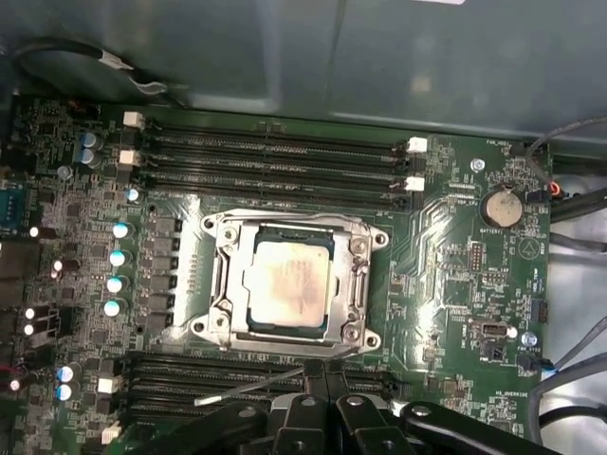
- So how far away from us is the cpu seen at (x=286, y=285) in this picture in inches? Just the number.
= 7.8
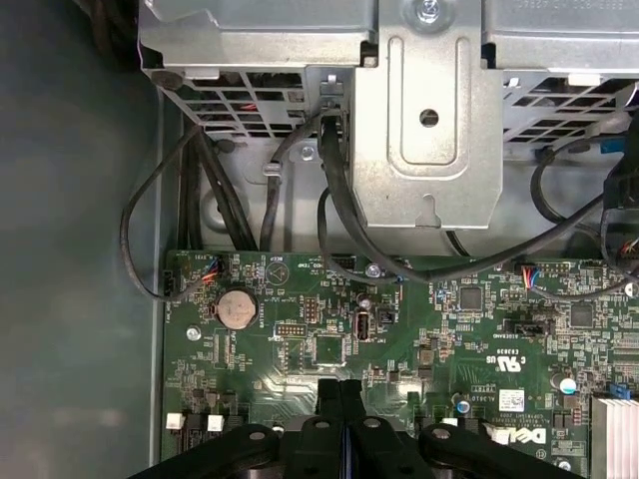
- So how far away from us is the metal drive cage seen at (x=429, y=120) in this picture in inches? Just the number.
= 5.1
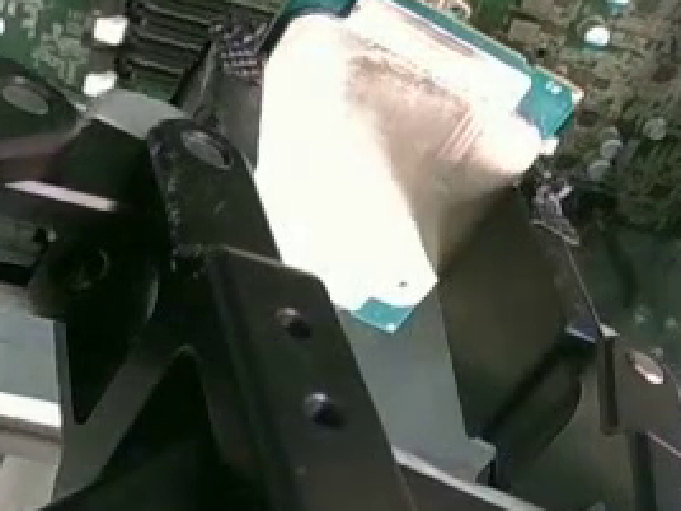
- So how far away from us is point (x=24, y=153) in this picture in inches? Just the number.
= 3.8
